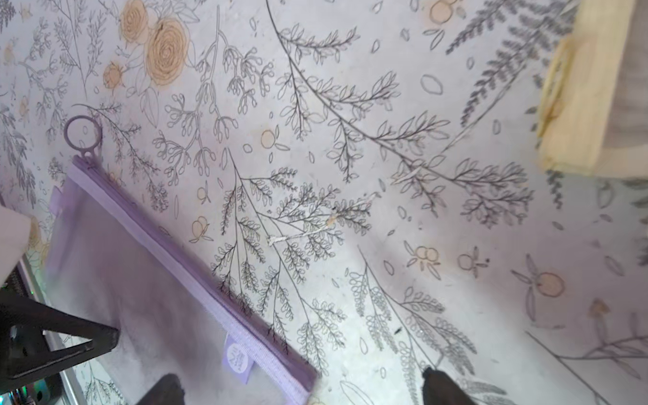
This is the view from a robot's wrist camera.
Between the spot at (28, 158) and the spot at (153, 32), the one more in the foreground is the spot at (153, 32).
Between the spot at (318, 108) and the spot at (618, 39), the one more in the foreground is the spot at (618, 39).
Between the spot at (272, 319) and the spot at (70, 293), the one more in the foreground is the spot at (272, 319).
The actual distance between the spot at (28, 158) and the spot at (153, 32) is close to 182 mm.
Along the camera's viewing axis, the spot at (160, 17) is 202 mm out.
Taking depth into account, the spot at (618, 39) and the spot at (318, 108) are 106 mm apart.
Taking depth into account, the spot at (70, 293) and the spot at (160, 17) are 212 mm apart.
